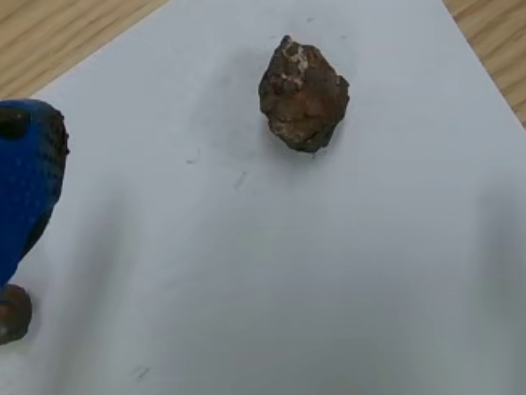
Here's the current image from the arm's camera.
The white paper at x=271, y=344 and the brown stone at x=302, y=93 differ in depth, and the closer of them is the brown stone.
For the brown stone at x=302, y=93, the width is 2.2 cm.
